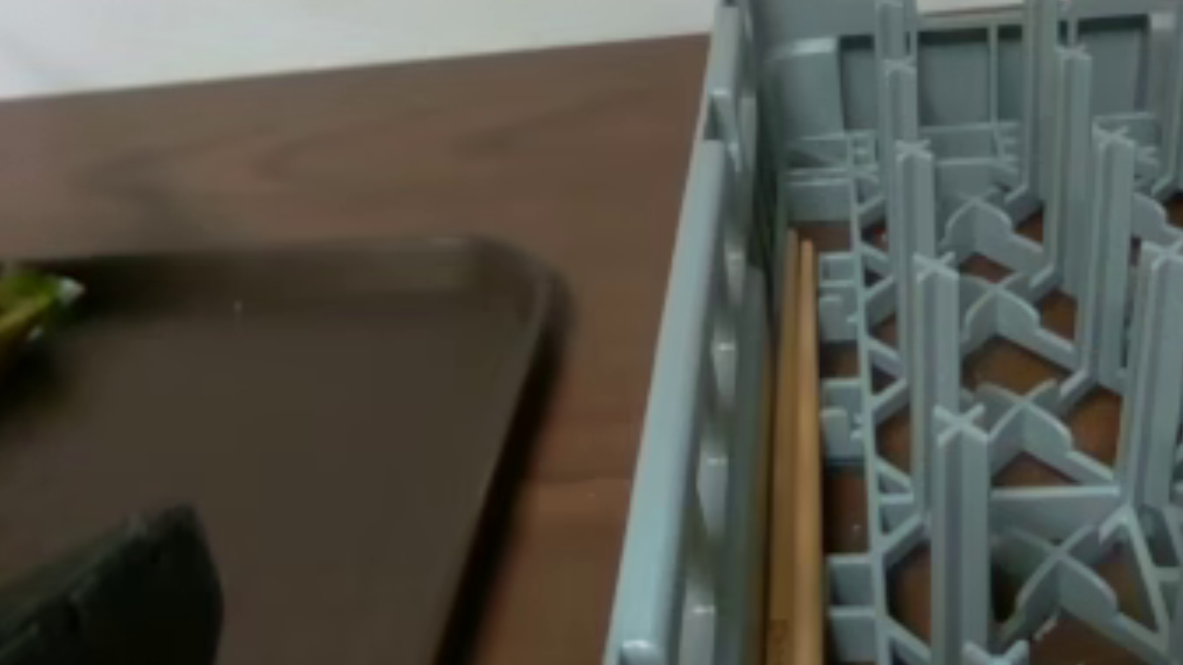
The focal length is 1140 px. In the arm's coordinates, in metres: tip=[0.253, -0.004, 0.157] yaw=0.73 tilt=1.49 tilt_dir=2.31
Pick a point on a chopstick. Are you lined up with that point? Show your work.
Chopstick: pixel (789, 568)
Going straight down, the gripper lands: below the image
Error right in the image: about -0.008 m
Error up in the image: about 0.124 m
Image right, in the arm's axes = (cos(yaw), sin(yaw)) = (cos(0.73), sin(0.73)) = (0.745, 0.667)
Image up, in the arm's axes = (-sin(yaw), cos(yaw)) = (-0.667, 0.745)
Move = error right * image right + error up * image up = -0.008 * (0.745, 0.667) + 0.124 * (-0.667, 0.745) = (-0.089, 0.087) m
Goal = tip + move = (0.253, -0.004) + (-0.089, 0.087) = (0.164, 0.083) m
Distance to move = sqrt((-0.089)^2 + 0.087^2) = 0.124 m
Lined up (within 0.02 m)? 0.124 >= 0.02, so no
